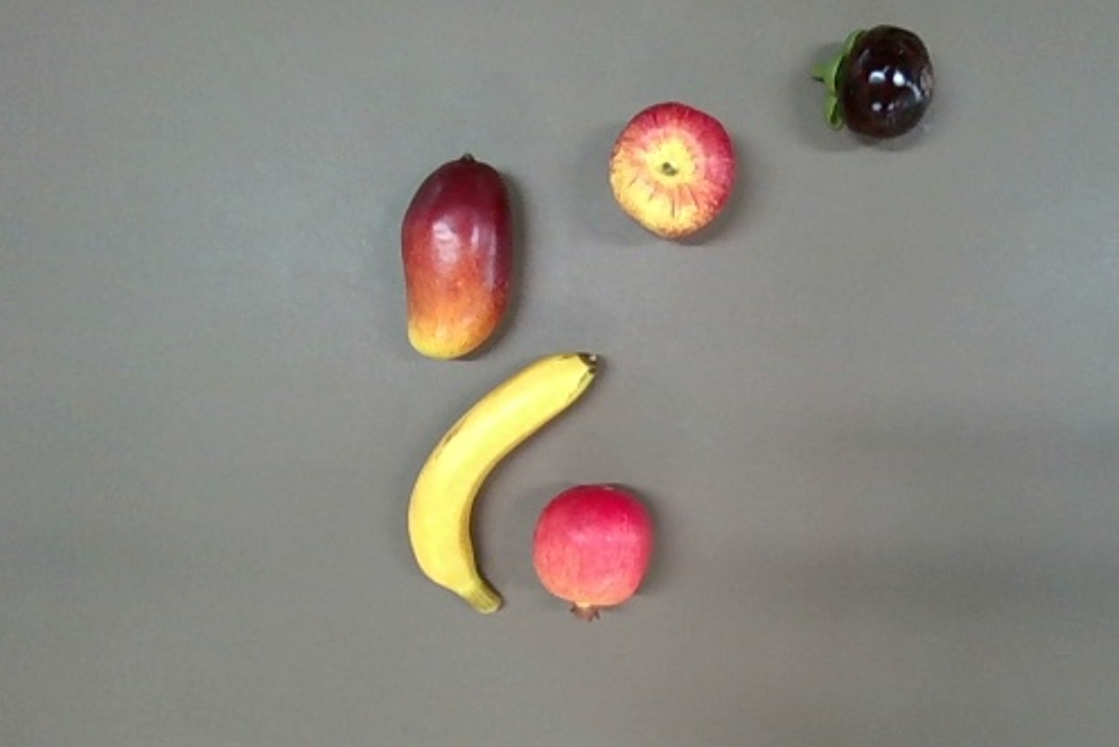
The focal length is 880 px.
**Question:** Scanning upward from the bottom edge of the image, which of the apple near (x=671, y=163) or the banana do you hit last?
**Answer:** the apple

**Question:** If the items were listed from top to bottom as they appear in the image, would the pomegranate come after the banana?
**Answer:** yes

